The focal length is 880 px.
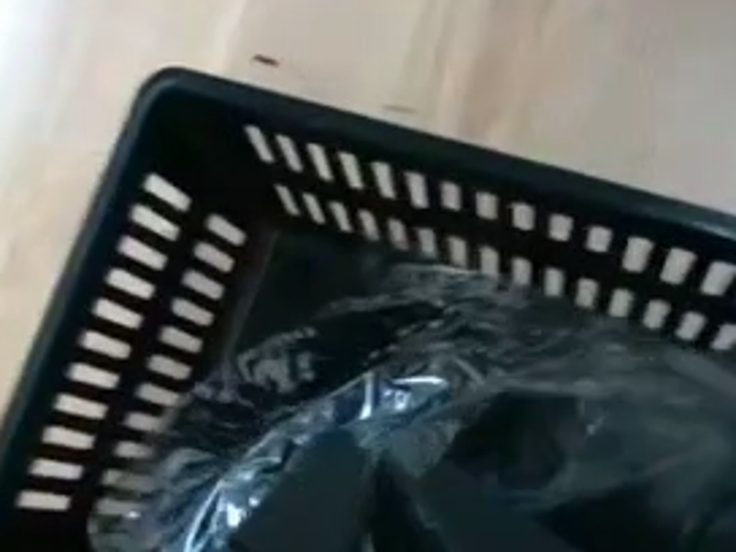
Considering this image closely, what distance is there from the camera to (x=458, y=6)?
0.222m

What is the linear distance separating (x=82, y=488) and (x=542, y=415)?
0.318ft

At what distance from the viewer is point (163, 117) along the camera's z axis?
0.574 ft

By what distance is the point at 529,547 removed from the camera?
2.91 inches

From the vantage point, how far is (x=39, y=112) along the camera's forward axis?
9.59 inches

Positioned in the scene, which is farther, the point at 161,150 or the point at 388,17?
the point at 388,17

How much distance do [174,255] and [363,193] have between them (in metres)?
0.046

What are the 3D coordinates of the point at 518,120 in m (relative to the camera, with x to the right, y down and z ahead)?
(0.034, -0.036, 0.212)

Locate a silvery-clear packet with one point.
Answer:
[336, 393]

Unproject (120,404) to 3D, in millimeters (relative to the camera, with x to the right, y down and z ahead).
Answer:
(-54, 28, 187)

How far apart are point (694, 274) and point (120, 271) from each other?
115 mm

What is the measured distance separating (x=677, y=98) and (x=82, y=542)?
0.164 meters

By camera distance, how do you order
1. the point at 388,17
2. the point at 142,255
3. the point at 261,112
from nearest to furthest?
the point at 261,112
the point at 142,255
the point at 388,17

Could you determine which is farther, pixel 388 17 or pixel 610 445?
pixel 388 17

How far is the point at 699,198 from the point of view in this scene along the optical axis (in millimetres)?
199

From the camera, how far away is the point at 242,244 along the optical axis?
210mm

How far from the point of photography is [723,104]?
20.3cm

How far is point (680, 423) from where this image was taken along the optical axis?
176mm
